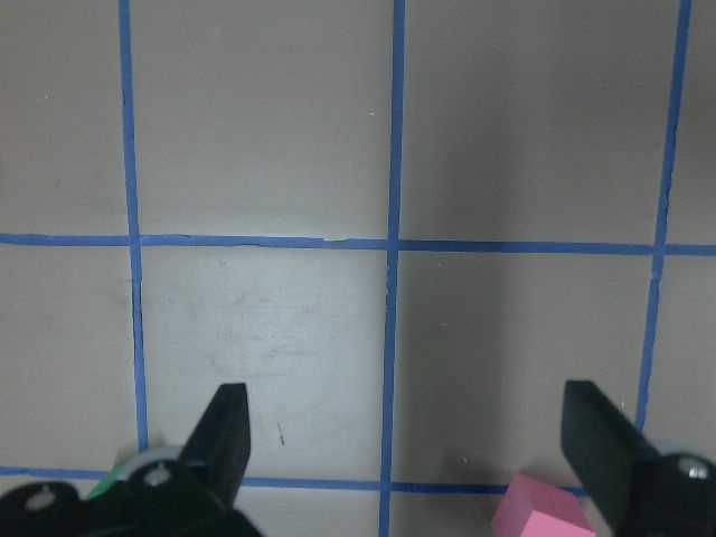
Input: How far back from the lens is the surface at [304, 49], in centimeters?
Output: 45.0
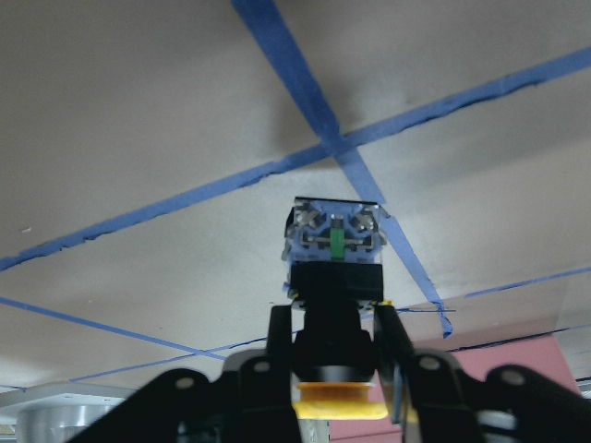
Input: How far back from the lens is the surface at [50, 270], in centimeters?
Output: 24.6
